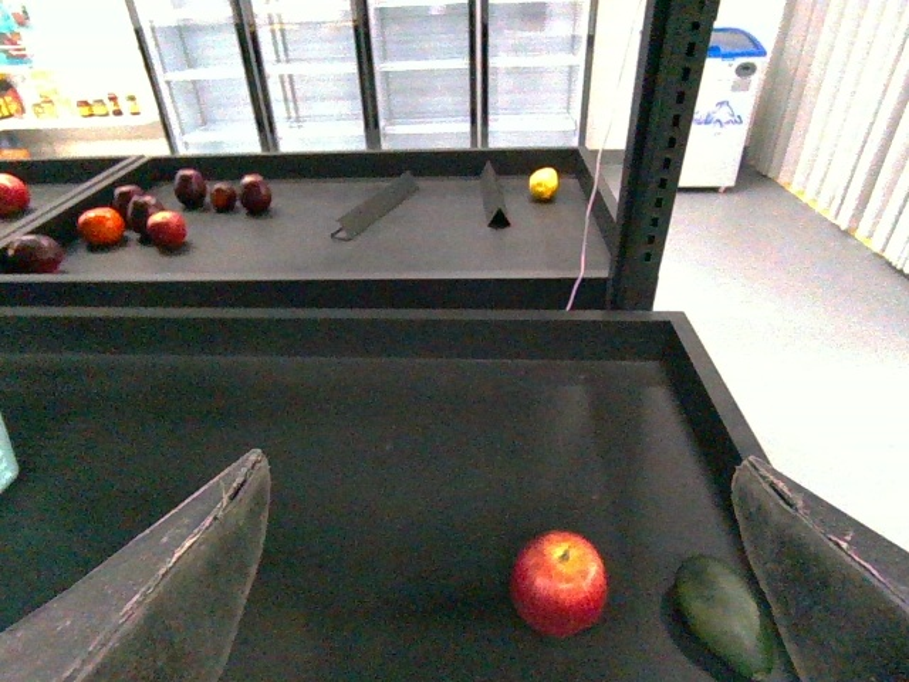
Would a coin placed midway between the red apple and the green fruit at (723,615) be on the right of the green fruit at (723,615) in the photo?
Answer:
no
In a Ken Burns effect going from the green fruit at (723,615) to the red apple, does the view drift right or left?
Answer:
left
